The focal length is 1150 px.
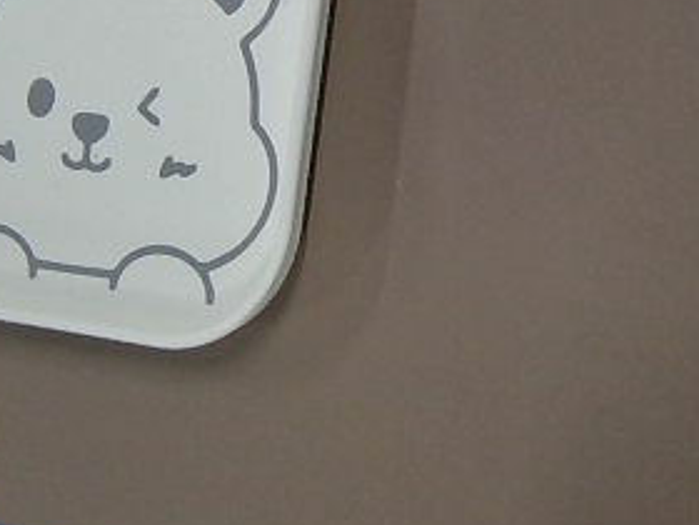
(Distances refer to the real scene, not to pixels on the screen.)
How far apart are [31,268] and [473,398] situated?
0.435 feet

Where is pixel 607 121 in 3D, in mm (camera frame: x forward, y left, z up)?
(269, -61, 33)

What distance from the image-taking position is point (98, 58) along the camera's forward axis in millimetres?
327

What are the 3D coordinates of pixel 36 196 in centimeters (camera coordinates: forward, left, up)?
(33.5, 8.7, 1.9)

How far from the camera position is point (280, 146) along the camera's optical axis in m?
0.30

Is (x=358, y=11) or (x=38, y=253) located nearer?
(x=358, y=11)

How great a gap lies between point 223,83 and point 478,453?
11.7 cm

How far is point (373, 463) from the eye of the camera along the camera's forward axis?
293 mm

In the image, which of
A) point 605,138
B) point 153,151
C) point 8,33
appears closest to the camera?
point 605,138

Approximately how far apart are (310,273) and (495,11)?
3.22 inches

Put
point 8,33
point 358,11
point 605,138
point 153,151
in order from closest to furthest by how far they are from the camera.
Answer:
point 605,138 → point 358,11 → point 153,151 → point 8,33

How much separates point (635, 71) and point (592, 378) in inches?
2.89

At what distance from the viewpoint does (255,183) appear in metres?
0.31

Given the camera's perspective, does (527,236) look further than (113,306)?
No

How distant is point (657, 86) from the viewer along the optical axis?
0.26 m

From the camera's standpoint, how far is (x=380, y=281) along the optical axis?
0.29 metres

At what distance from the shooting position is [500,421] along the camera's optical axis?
0.28 m

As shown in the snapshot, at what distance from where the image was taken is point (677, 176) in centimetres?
26.2

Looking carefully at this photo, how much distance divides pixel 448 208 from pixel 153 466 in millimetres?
106

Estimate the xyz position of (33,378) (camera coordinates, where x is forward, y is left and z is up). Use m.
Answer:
(0.336, 0.086, -0.031)

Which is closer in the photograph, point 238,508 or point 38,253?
point 238,508

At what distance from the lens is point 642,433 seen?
0.27m

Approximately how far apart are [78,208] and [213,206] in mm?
42
